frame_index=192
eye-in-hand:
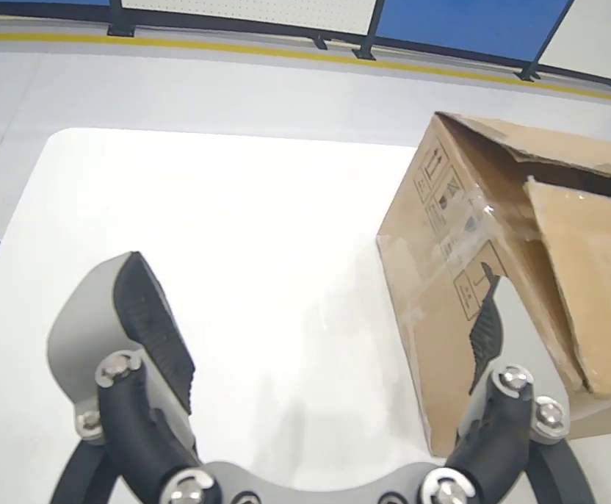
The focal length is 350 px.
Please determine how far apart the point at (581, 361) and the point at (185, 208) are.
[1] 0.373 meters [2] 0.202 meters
1

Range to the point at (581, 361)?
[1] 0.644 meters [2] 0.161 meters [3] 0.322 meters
2

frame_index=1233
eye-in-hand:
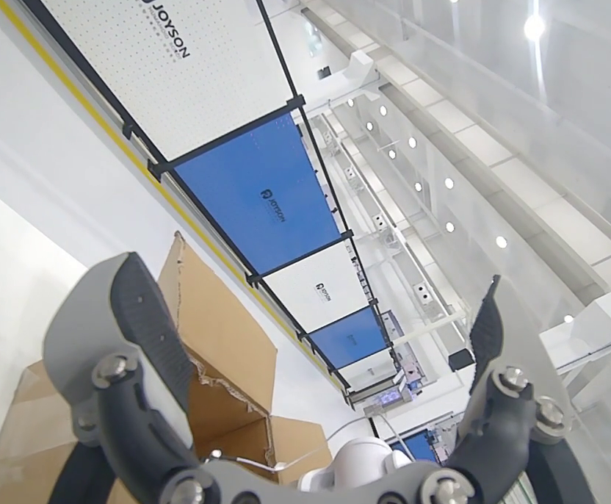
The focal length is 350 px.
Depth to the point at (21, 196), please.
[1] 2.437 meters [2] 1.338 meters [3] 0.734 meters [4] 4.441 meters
2

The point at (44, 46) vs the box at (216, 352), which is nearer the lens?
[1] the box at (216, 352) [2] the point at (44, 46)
1

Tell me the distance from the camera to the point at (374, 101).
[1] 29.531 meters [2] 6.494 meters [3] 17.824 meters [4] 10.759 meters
4

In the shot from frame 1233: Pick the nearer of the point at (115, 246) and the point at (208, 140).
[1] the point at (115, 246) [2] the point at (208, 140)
1

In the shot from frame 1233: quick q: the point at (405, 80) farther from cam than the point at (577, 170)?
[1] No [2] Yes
2

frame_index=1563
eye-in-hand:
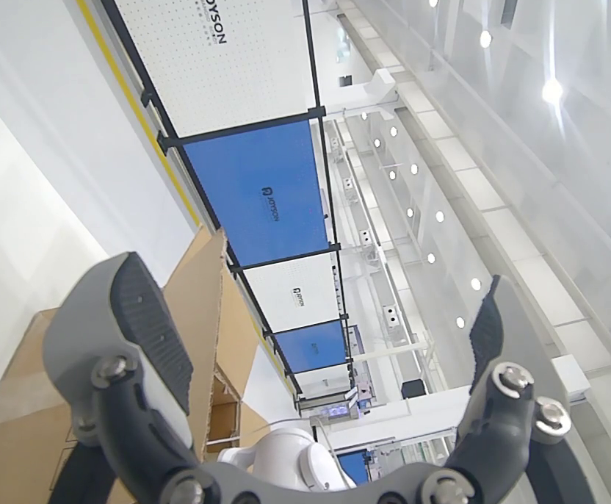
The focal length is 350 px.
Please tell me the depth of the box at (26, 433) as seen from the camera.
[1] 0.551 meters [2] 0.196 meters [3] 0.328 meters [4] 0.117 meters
3

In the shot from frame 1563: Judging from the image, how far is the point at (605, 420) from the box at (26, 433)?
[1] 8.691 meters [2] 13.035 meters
1

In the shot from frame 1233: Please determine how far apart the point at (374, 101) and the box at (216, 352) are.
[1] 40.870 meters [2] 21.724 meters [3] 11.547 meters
3

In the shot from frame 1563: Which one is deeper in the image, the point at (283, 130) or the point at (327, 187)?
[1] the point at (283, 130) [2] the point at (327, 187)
2

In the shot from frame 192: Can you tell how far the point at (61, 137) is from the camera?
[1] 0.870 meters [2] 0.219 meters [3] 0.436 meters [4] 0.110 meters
3

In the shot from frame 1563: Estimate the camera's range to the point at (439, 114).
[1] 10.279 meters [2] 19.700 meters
1

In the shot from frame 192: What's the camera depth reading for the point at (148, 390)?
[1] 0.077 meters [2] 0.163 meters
1

